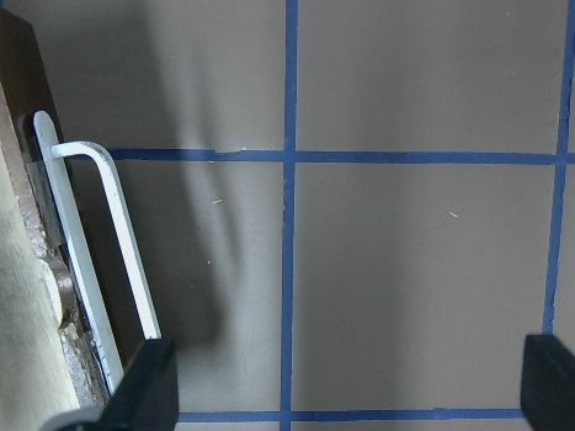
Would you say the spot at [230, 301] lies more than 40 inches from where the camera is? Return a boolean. false
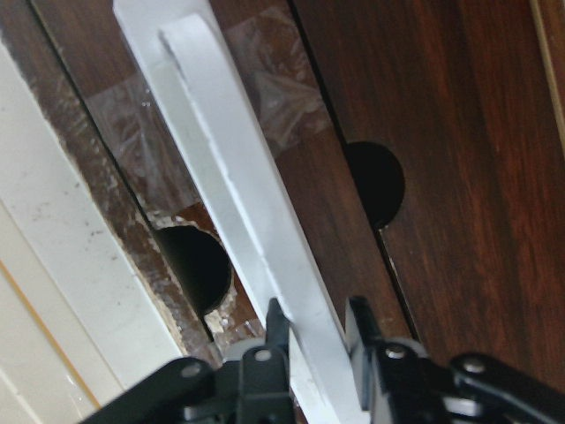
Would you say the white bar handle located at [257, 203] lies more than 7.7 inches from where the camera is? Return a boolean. false
